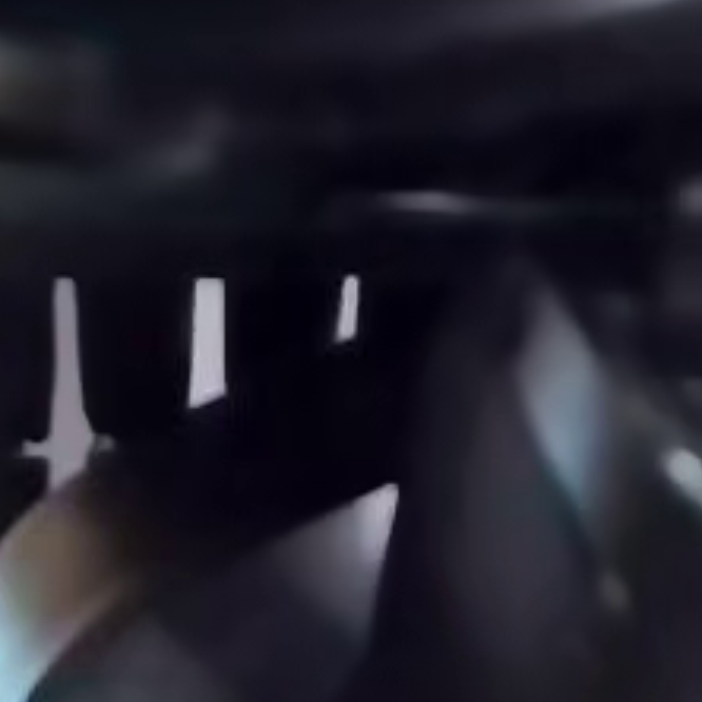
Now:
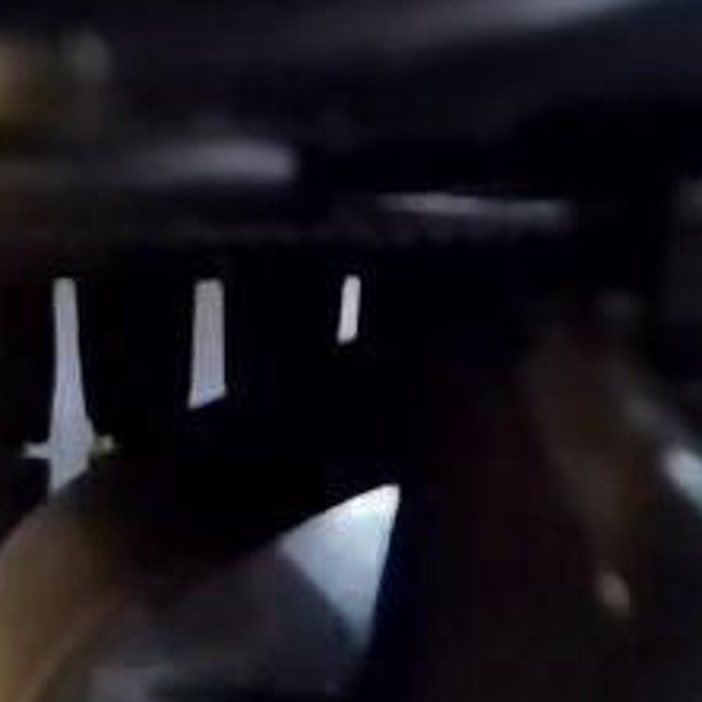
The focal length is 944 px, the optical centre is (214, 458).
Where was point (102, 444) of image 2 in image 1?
on the gripper
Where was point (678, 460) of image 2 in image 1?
on the gripper
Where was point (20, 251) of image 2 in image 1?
on the gripper
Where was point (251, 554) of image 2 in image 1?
on the gripper
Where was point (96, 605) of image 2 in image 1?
on the gripper
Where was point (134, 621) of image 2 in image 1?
on the gripper
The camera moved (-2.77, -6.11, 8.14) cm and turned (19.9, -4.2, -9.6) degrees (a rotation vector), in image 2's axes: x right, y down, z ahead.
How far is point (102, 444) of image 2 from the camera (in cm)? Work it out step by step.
In image 1: it moves with the camera, so can't triangulate
Depth ~ 10.4 cm
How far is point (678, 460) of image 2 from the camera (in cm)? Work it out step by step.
In image 1: it moves with the camera, so can't triangulate
Depth ~ 4.8 cm
